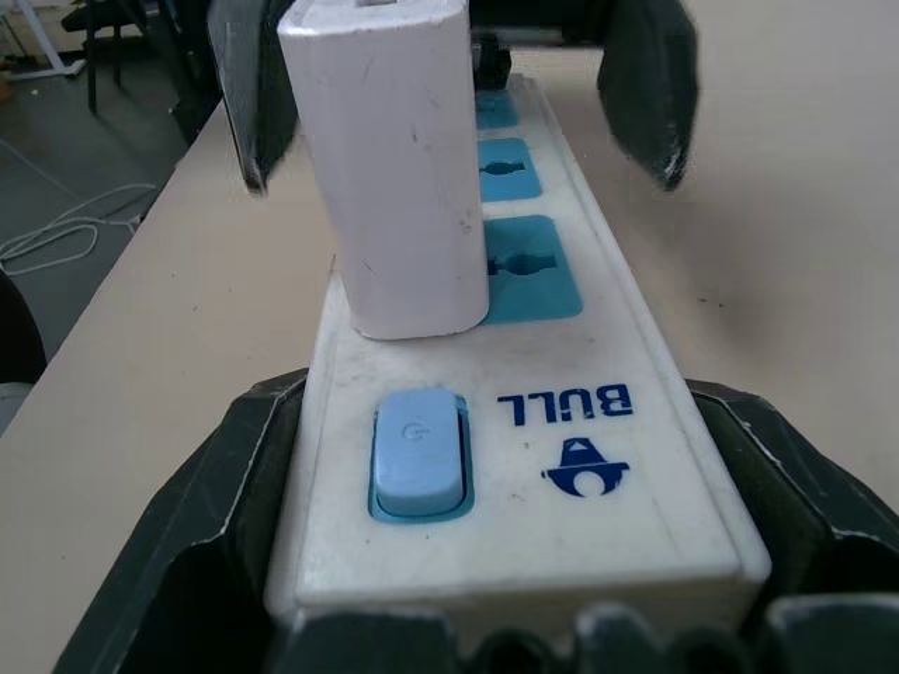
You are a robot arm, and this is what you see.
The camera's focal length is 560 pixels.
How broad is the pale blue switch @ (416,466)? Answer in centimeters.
1.1 centimeters
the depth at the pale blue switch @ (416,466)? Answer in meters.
0.067 meters
